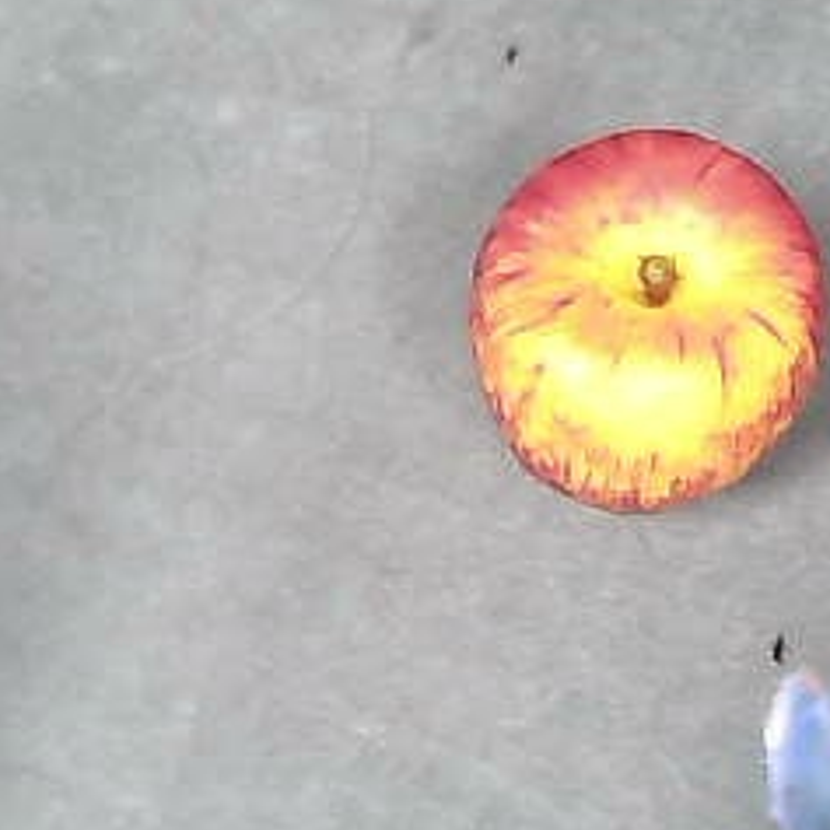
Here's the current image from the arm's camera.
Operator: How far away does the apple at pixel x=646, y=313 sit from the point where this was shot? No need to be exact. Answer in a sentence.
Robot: I'd say 298 mm.
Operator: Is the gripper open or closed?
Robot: It can't be told from this photo, because not enough of the gripper is in view.
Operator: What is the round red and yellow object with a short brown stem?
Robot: It is an apple.
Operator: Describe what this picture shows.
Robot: A red and yellow apple sits on a plain grey surface with a couple of small dark specks, and part of a blurry blue object shows in the bottom right corner.
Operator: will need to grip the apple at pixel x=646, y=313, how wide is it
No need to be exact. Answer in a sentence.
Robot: I'd put it at 67 mm.
